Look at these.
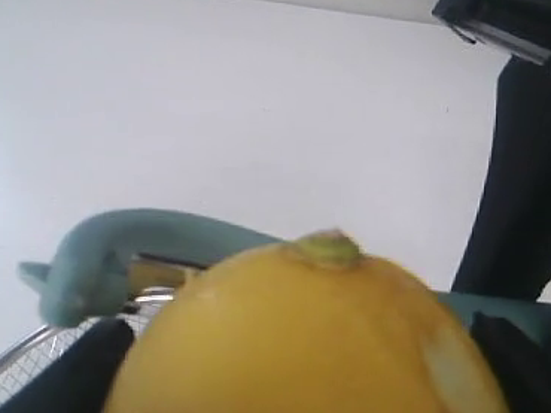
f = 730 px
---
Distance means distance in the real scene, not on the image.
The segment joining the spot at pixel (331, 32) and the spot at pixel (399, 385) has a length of 58 centimetres.
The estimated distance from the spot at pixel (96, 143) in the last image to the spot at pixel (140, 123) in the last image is 4 centimetres.
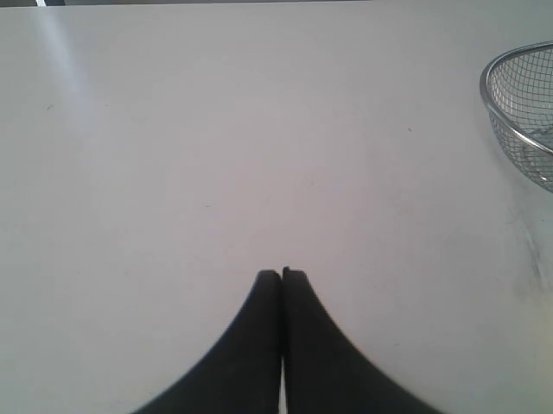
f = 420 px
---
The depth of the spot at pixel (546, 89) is 42 centimetres.
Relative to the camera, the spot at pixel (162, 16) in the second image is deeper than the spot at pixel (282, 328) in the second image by 56 centimetres.
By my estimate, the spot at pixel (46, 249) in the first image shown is 46 centimetres from the camera.
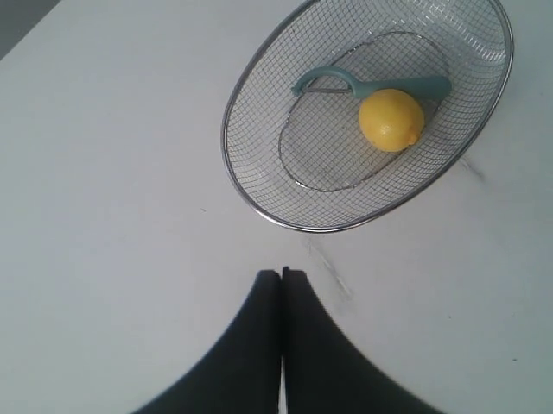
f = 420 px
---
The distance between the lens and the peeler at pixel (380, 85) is 44 centimetres.
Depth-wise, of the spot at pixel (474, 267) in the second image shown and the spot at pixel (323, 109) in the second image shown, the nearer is the spot at pixel (474, 267) in the second image shown.
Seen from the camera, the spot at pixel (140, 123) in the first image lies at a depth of 55 centimetres.
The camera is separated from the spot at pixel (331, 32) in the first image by 64 centimetres.
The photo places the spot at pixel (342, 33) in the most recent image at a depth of 48 centimetres.
